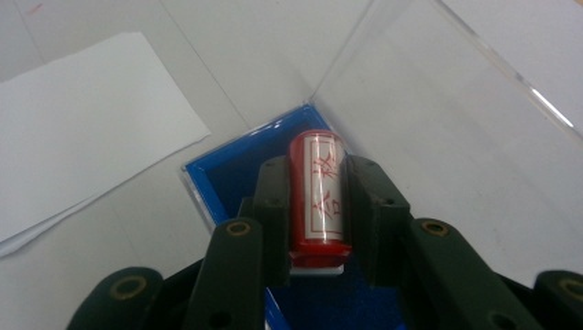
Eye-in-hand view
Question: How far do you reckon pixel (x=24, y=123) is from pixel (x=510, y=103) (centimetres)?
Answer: 32.2 centimetres.

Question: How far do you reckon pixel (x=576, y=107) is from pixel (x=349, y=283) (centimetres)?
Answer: 21.4 centimetres.

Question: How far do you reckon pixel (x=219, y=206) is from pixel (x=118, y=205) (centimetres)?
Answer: 6.1 centimetres.

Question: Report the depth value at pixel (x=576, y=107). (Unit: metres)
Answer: 0.213 metres.

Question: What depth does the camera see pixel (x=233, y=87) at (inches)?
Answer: 7.9 inches.

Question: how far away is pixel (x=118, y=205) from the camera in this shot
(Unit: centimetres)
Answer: 16.7 centimetres.

